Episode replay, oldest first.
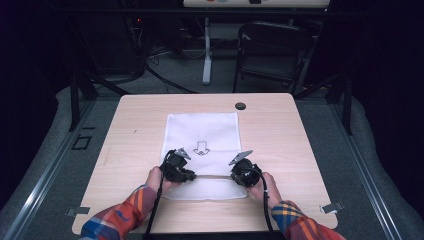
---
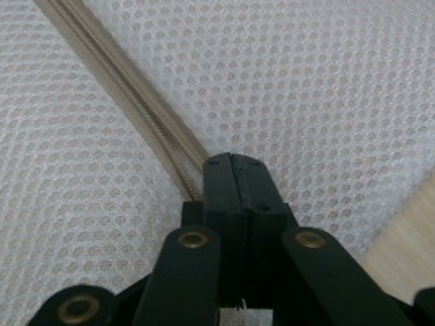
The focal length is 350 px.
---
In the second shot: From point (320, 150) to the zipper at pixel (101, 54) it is 8.2 cm.
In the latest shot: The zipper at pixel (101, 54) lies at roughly 12.3 cm from the camera.
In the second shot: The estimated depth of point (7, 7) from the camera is 12.7 cm.
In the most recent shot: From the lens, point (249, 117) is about 10.4 cm away.
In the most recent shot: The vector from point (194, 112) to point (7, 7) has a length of 8.4 cm.
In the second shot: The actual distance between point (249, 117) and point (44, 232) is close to 6.4 cm.
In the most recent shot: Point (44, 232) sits 8.9 cm from the camera.
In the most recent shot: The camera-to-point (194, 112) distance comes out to 11.3 cm.
